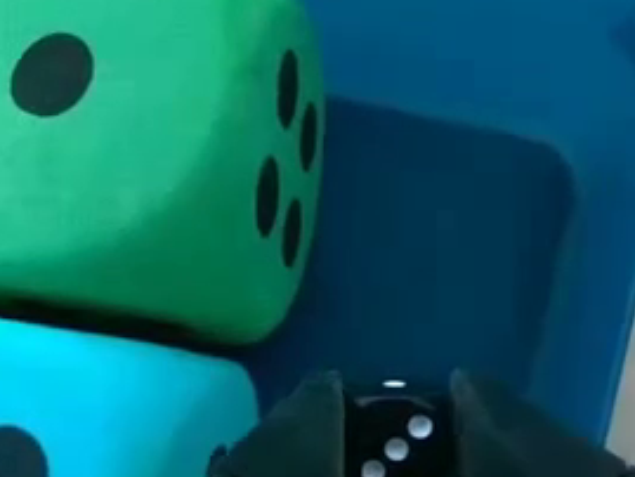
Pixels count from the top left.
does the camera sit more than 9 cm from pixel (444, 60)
Yep.
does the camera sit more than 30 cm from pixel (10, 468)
Nope.
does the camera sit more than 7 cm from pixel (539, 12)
Yep.
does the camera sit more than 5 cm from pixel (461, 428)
Yep.
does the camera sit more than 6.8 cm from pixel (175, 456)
Yep.
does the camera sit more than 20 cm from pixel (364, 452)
Nope.
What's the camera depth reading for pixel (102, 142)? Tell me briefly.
Its depth is about 14.1 cm.
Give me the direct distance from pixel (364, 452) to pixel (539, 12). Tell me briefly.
It comes to 10.6 cm.
